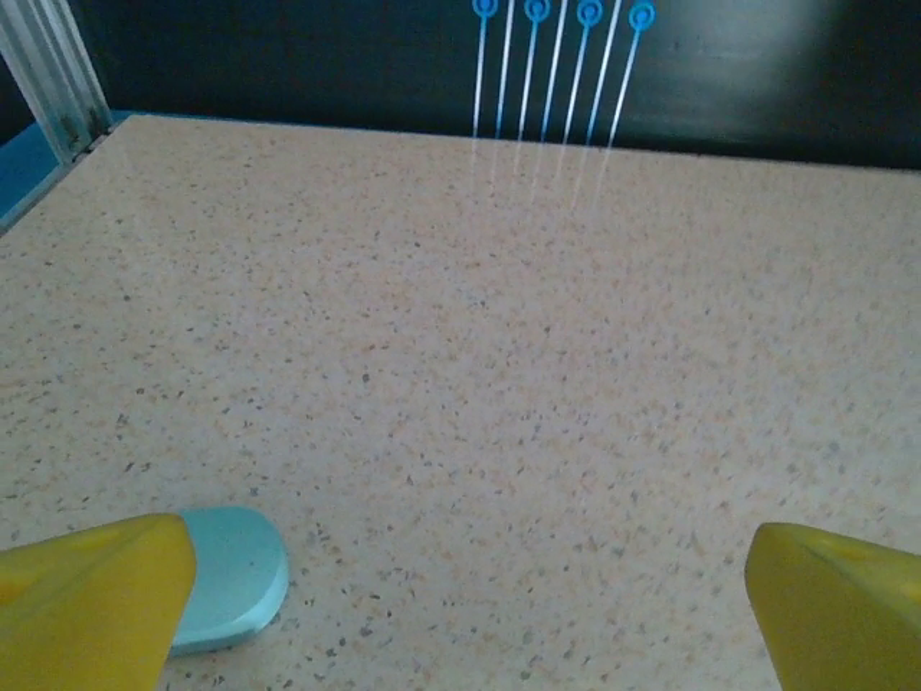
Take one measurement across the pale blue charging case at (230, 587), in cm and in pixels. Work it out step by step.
Physical span ≈ 4.1 cm
Edges: (226, 645), (237, 507)
Span in pixels = √((237 − 226)² + (645 − 507)²) = 138 px
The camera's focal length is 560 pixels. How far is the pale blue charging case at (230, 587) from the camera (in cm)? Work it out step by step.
Depth = focal length × physical span / span in pixels = 560 × 4.1 / 138 = 16.6 cm
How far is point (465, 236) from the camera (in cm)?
34.0
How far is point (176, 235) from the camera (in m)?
0.33
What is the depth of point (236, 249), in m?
0.32
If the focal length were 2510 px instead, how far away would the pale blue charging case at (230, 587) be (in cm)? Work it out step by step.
Depth = focal length × physical span / span in pixels = 2510 × 4.1 / 138 = 74.6 cm
